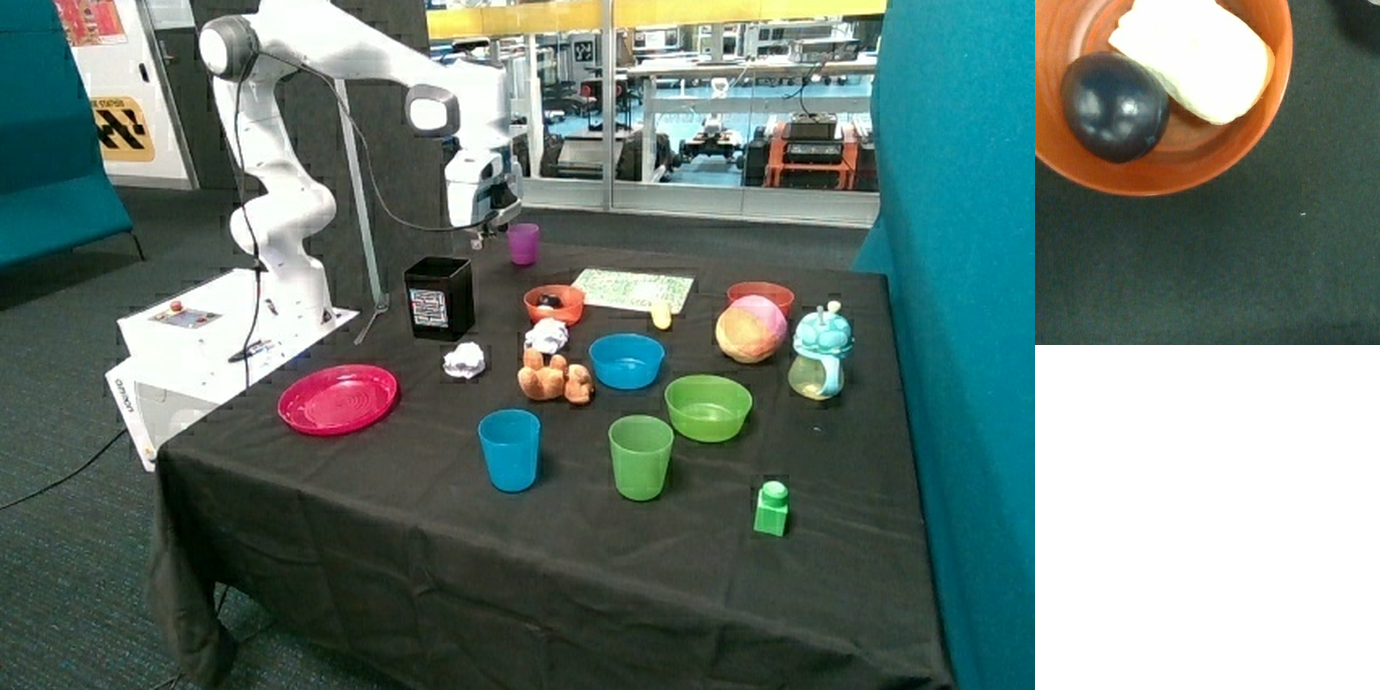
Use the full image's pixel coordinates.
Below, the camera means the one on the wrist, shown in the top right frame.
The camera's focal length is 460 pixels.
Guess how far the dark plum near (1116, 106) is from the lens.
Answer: 19.0cm, roughly.
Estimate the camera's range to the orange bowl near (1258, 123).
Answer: That's 19.2cm.
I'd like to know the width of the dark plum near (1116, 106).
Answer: Somewhere near 4.9cm.
